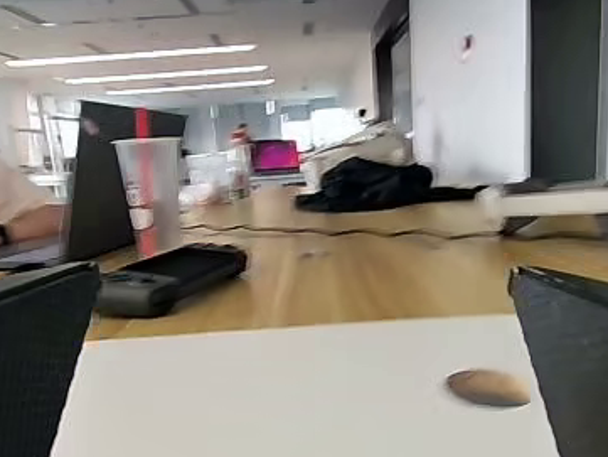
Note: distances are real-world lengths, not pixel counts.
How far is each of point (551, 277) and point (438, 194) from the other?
1.200 metres

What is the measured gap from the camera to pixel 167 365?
36.9 cm

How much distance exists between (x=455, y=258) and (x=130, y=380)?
41.9cm

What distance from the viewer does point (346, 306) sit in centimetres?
47.3

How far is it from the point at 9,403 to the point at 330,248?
2.227 ft

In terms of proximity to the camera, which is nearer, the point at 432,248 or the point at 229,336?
the point at 229,336

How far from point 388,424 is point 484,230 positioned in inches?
23.07

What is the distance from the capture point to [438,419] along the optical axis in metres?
0.265

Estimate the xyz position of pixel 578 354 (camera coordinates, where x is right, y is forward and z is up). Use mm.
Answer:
(40, 72, -18)

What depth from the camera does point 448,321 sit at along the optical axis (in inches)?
15.70

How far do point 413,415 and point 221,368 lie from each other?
0.144 m

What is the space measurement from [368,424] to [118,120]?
0.609 meters

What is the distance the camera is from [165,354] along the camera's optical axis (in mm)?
386

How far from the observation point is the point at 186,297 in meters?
0.512

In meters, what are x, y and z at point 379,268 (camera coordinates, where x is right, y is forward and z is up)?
(0.091, 0.607, -0.049)

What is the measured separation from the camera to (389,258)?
0.654 metres

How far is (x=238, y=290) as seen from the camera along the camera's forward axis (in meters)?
0.561

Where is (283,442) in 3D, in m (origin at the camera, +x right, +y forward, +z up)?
(-0.010, 0.259, -0.111)

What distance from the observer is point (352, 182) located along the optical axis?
4.375 feet
